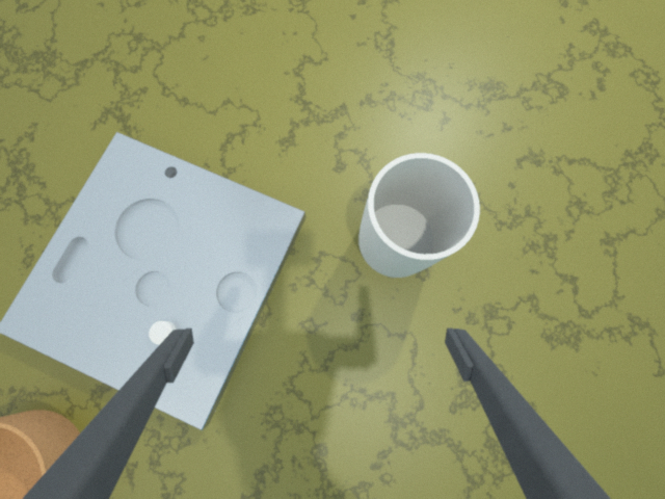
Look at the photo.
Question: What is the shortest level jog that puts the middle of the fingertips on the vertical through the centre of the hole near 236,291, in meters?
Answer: 0.08

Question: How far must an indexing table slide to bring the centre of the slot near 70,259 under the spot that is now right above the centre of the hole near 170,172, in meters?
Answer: 0.11

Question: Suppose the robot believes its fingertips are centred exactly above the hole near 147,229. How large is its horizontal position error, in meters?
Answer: 0.17

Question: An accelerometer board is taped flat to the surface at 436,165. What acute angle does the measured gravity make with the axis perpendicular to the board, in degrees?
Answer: 89

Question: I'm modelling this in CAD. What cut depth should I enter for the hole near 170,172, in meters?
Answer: 0.01

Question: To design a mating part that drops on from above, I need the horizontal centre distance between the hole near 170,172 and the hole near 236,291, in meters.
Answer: 0.12

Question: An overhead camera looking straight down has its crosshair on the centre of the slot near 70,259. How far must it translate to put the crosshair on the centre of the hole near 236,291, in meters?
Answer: 0.14

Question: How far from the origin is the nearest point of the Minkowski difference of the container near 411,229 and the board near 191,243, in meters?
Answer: 0.05

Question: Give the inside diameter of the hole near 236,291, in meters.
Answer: 0.03

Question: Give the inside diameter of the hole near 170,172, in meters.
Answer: 0.01

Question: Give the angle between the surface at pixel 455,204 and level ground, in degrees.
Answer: 90

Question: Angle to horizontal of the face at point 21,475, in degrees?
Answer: 0

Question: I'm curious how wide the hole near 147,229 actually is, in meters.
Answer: 0.05

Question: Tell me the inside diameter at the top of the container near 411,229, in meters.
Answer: 0.06

